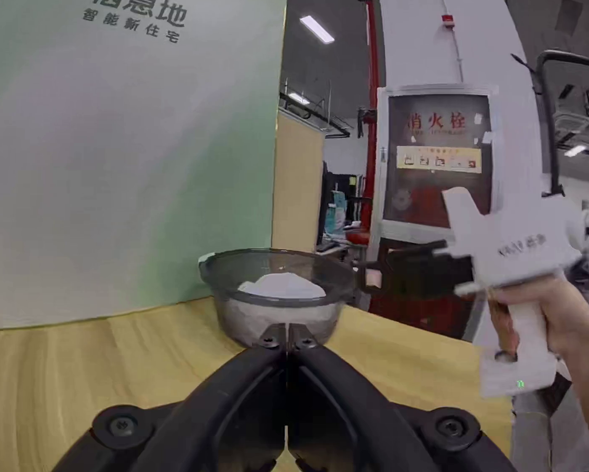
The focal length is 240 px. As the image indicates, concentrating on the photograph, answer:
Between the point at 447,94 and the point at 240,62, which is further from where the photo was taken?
the point at 447,94

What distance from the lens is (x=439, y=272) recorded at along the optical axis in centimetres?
19.5

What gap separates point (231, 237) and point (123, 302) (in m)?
0.369

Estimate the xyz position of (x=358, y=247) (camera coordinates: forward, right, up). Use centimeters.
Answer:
(148.2, 40.5, -7.5)

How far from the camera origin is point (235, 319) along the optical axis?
448 millimetres

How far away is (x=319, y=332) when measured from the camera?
1.519 ft

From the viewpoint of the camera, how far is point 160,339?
43.7cm

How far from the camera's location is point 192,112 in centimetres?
55.9

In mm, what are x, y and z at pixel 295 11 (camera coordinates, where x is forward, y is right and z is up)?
(3324, 75, 4385)

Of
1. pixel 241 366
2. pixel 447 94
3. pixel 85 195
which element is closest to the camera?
pixel 241 366

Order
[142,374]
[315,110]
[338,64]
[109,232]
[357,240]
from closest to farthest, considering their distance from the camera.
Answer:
[142,374]
[109,232]
[357,240]
[338,64]
[315,110]

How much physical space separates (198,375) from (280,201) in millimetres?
686

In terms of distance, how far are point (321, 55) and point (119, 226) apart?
19.007 feet

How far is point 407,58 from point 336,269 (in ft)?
4.990

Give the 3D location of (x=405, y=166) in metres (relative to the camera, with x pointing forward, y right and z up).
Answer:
(1.132, 0.581, 0.353)

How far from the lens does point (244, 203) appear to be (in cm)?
74.7

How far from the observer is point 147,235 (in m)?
0.525

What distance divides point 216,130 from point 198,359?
595mm

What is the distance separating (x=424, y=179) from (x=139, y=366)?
1304mm

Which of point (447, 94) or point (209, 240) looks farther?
point (447, 94)

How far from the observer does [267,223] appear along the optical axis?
835mm

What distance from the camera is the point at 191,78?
1.752 feet

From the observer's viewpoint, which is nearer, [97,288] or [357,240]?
[97,288]
